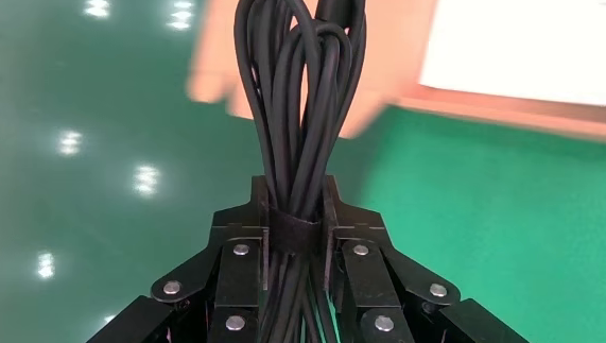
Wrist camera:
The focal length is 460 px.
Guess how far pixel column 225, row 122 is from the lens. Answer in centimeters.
Estimated at 54 centimeters.
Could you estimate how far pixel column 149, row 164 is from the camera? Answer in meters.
It's about 0.62 meters away.
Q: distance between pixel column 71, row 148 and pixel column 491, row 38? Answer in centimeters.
65 centimeters or so.
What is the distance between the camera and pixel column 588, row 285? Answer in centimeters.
That's 34 centimeters.
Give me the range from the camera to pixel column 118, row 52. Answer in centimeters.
Depth: 66 centimeters.
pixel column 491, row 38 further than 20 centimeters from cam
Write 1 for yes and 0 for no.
1
